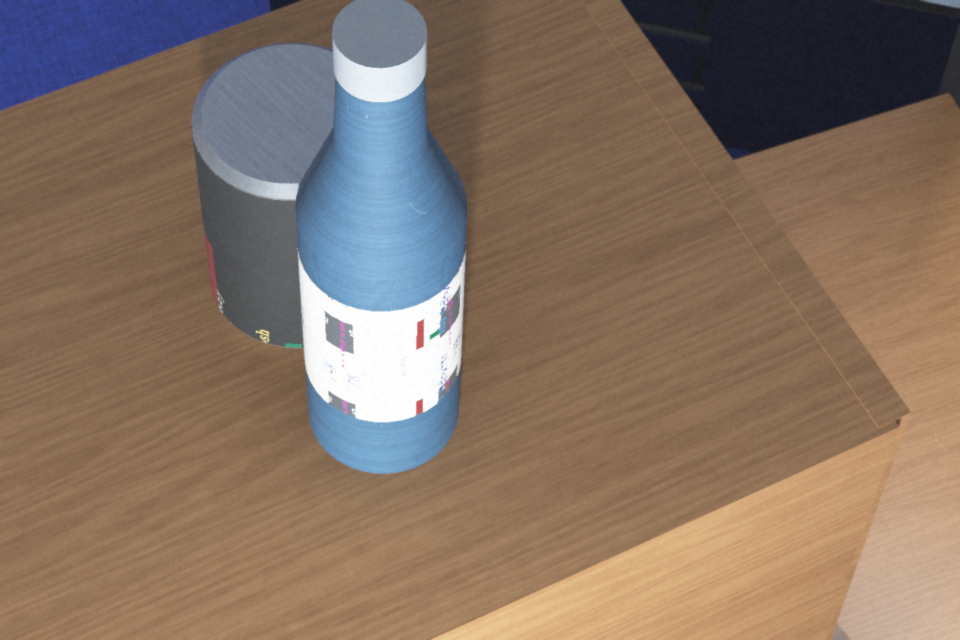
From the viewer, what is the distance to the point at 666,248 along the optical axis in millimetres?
988

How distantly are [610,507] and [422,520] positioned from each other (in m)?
0.073

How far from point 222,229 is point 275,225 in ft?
0.098

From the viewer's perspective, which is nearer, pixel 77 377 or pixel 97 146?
pixel 77 377

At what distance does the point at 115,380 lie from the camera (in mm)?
945

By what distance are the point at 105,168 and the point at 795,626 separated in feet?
1.216

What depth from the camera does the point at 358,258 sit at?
807 mm

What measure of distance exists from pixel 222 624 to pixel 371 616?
0.184ft

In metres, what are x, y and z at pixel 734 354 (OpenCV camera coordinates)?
(0.103, 0.014, 0.960)

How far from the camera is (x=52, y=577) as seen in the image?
0.897 metres

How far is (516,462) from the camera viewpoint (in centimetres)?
93.0

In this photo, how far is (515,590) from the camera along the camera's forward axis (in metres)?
0.899

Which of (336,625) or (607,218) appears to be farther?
(607,218)

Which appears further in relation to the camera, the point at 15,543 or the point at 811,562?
the point at 811,562

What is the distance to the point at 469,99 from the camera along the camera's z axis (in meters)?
1.028

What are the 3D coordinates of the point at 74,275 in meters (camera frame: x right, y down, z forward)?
(-0.167, -0.018, 0.972)

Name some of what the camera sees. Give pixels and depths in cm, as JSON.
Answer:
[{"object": "bottle", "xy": [381, 253], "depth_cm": 80.5}]

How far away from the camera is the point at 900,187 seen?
1711 millimetres
